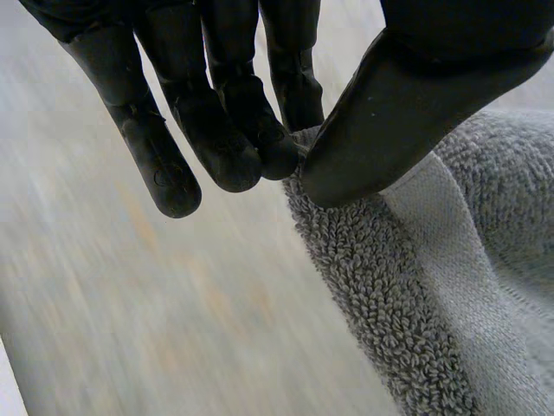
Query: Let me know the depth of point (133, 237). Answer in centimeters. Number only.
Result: 51.5
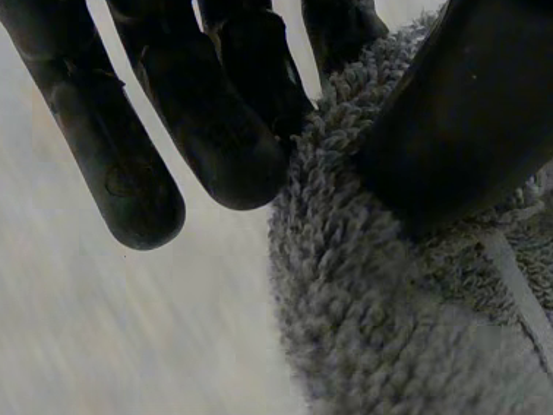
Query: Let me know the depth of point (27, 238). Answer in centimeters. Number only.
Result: 51.4
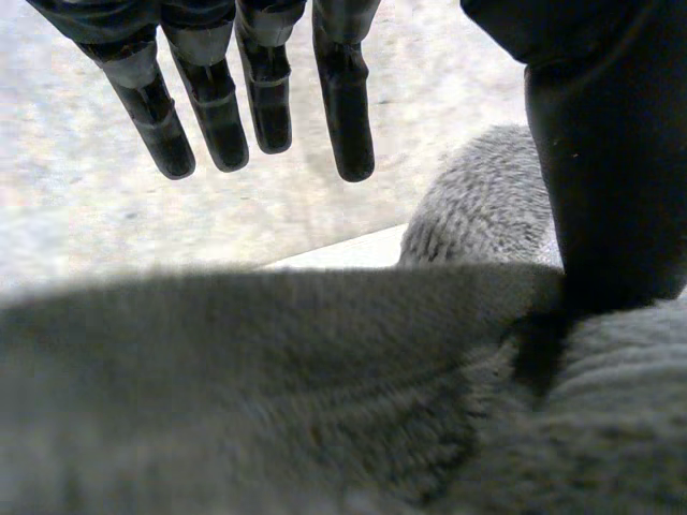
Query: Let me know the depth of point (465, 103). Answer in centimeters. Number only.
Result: 60.4
